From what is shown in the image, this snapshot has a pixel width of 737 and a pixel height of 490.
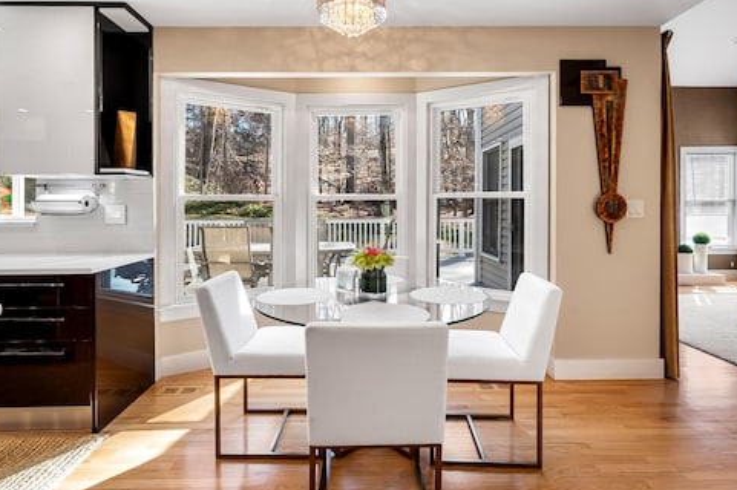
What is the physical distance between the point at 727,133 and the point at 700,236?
187 cm

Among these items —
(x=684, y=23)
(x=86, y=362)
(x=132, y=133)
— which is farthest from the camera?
(x=684, y=23)

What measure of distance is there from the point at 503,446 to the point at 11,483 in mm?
2238

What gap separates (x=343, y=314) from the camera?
6.93 feet

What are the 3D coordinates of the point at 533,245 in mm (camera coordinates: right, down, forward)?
(1185, 5, 3654)

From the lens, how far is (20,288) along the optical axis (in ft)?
8.39

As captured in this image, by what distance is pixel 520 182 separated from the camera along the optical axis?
382 cm

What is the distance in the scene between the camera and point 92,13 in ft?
9.78

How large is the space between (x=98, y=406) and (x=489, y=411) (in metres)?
2.16

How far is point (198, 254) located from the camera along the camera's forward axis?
3.81 m

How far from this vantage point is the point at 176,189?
11.9 feet

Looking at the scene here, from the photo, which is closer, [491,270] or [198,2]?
[198,2]

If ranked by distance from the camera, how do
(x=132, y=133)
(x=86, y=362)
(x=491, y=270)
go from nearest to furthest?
(x=86, y=362), (x=132, y=133), (x=491, y=270)

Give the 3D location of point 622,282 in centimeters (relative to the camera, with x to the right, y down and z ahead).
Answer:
(174, 26, 351)

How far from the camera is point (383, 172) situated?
4.13 metres

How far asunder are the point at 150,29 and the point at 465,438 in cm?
321

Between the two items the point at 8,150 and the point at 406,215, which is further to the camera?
the point at 406,215

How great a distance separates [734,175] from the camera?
8.41m

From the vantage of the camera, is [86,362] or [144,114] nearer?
[86,362]

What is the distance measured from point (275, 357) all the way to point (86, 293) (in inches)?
42.3

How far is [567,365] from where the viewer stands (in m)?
3.52

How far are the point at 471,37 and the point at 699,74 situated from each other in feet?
21.7

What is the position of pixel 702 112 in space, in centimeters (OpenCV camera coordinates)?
(550, -218, 841)
